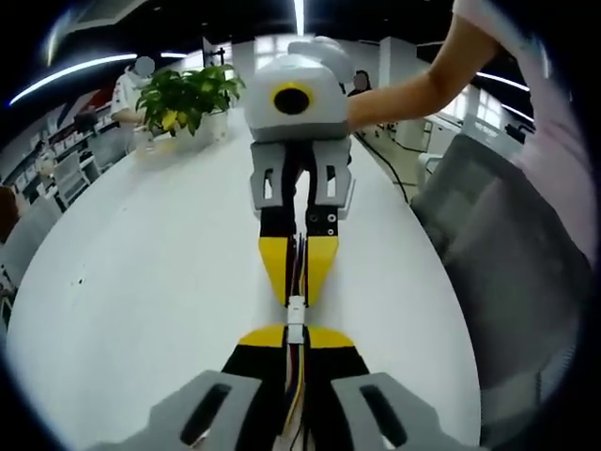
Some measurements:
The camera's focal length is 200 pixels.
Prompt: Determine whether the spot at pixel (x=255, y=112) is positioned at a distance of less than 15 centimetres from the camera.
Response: yes

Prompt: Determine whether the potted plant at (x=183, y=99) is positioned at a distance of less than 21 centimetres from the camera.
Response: no

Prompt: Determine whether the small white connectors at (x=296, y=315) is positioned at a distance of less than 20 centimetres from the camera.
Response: yes

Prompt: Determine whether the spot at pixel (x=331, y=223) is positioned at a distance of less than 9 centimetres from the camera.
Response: no

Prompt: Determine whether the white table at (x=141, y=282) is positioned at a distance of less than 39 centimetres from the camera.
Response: yes

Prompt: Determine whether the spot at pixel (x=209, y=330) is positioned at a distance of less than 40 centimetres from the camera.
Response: yes

